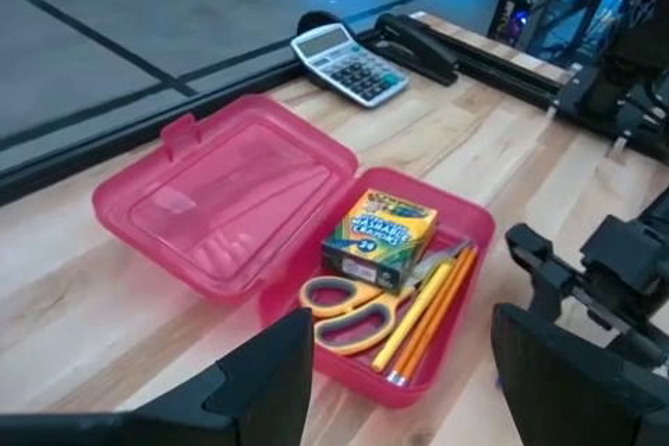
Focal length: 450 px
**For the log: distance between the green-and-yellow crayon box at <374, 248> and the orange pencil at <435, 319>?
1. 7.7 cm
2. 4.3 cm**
1.

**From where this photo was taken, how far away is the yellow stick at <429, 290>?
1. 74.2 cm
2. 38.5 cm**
2.

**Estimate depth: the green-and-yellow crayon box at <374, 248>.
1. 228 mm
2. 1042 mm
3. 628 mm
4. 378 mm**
4.

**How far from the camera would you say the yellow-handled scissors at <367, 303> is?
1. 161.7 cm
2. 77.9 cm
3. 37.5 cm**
3.

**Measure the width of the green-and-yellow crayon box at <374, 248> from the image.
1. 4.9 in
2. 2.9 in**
2.

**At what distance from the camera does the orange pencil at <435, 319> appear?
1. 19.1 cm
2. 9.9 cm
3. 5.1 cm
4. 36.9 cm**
4.

